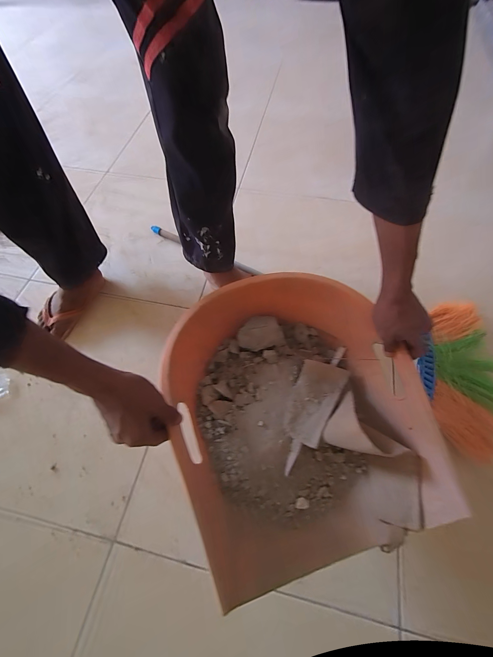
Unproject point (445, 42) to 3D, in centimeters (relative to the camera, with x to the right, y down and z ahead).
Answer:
(13.5, -19.4, 17.6)

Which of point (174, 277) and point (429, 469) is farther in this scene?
point (174, 277)

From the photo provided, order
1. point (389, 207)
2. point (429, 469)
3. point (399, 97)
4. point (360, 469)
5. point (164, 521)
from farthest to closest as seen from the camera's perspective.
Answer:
point (164, 521), point (360, 469), point (429, 469), point (389, 207), point (399, 97)

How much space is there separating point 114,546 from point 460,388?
75.2 cm

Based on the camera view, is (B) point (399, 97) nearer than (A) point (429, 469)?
Yes

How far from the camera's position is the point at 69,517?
18.64 inches

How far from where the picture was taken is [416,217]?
27.3 cm

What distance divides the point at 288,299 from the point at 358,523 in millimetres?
360

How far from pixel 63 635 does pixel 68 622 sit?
0.046 feet

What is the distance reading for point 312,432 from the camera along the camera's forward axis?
400mm

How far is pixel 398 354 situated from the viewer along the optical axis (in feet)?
1.300

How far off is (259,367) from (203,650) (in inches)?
17.37

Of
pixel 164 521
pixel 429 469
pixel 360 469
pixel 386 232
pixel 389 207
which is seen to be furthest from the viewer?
pixel 164 521

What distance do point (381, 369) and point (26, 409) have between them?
0.732 meters

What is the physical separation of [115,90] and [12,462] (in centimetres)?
205.7

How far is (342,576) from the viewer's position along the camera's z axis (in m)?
0.440

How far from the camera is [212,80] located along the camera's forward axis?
34.4 cm

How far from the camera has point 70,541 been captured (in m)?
0.465

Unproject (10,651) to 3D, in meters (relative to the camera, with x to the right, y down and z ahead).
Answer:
(-0.348, 0.476, 0.383)

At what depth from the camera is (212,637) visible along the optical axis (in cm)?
41.5

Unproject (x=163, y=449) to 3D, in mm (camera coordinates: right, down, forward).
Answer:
(-171, 249, 536)

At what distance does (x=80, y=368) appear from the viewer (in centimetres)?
26.7
